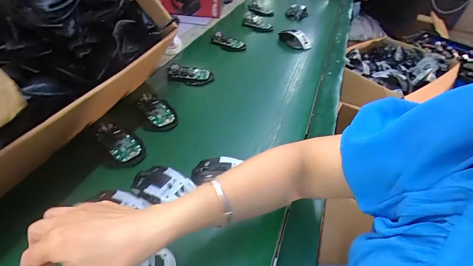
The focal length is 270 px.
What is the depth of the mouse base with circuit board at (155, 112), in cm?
54.8
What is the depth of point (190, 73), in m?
0.660
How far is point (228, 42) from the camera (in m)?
0.847
